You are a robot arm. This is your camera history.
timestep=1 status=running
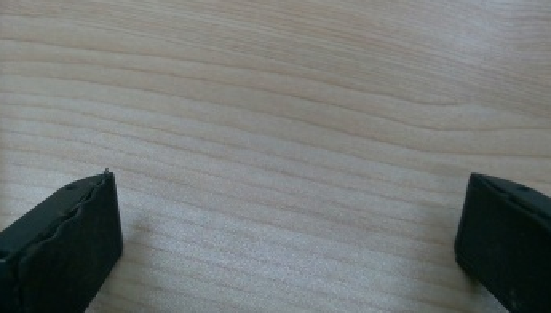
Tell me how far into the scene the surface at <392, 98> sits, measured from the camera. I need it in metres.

Approx. 0.121 metres.

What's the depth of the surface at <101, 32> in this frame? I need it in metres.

Approx. 0.131 metres.

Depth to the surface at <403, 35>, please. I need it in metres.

Approx. 0.135 metres.

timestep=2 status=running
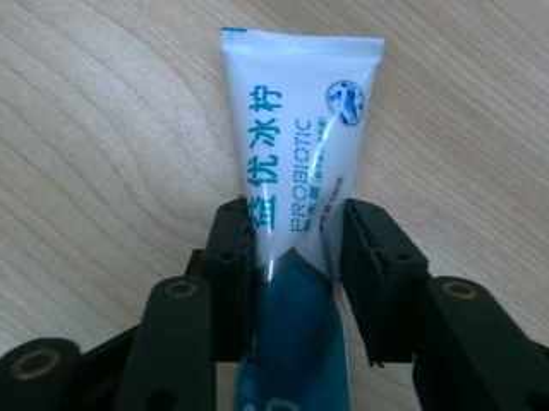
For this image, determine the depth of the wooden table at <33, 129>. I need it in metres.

Approx. 0.110 metres.

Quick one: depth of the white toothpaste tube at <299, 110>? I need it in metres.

Approx. 0.084 metres.

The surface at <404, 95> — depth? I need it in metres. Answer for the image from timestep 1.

Approx. 0.122 metres.

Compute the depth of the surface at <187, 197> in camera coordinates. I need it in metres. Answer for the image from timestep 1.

Approx. 0.101 metres.

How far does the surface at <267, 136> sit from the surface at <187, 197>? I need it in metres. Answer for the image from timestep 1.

Approx. 0.032 metres.

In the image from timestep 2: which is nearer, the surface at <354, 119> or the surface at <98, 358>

The surface at <98, 358>.

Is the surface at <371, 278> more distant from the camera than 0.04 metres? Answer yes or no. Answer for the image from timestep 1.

Yes.

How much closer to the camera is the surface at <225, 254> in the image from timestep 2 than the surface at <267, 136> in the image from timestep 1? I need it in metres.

0.040 metres.

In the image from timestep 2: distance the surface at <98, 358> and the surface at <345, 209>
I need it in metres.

Approx. 0.060 metres.

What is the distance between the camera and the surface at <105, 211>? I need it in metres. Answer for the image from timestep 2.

Approx. 0.110 metres.

